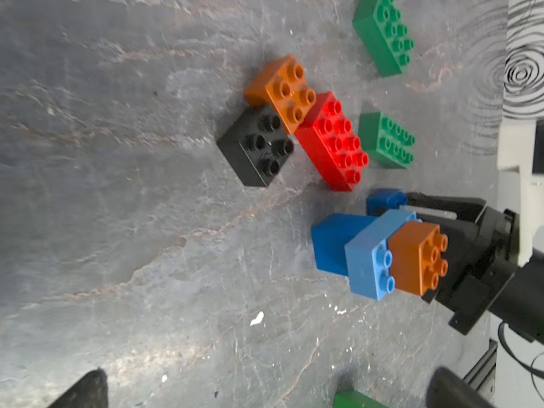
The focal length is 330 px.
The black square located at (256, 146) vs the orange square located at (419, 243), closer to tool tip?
The black square

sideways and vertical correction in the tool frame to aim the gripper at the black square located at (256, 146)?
Left 0.4 cm / up 2.9 cm

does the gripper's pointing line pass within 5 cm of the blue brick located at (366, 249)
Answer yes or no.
No

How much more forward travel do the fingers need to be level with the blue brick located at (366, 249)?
10.0 cm

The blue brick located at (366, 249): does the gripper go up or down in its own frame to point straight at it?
Down

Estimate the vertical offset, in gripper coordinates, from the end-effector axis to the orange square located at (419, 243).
Down 2.3 cm

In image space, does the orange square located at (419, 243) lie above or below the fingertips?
Above

